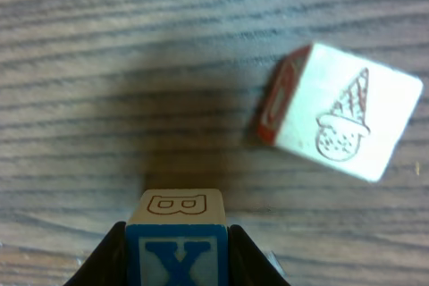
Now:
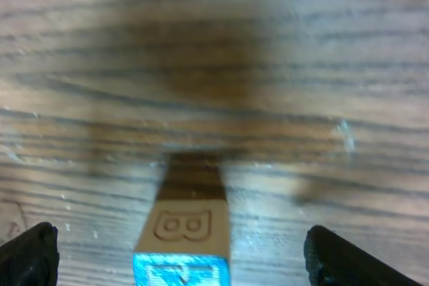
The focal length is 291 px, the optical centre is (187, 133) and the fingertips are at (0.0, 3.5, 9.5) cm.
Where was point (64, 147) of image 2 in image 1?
[25, 273]
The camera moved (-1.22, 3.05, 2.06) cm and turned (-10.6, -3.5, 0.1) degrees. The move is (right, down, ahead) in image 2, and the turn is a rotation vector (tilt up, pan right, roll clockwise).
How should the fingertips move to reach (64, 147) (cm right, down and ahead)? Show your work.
Match in image 1: (25, 273)
Lens distortion: small
Corrected for the turn = (25, 273) rotated by (10.6, 3.5, -0.1) degrees = (57, 209)
Disparity in y = 209 - 147 = 62 px
Pixels from centre = 209 - 133 = 76 px
Depth = (focal length × move down - pixels from centre × move ahead) / disparity = (291 × 3.05 - 76 × 2.06) / 62 = (887.55 - 156.56) / 62 = 730.99 / 62 = 11.8 cm
Right of the camera = (x - centre x) × depth / focal length = (64 - 187) × 11.8 / 291 = -5.0 cm
Down from the camera = (y - centre y) × depth / focal length = (147 - 133) × 11.8 / 291 = 0.6 cm
From the fingertips = (right, down, depth) - fingertips = (-5.0, 0.6, 11.8) - (0.0, 3.5, 9.5) = (-5.0, -2.9, 2.3) cm
Between the fingers? no
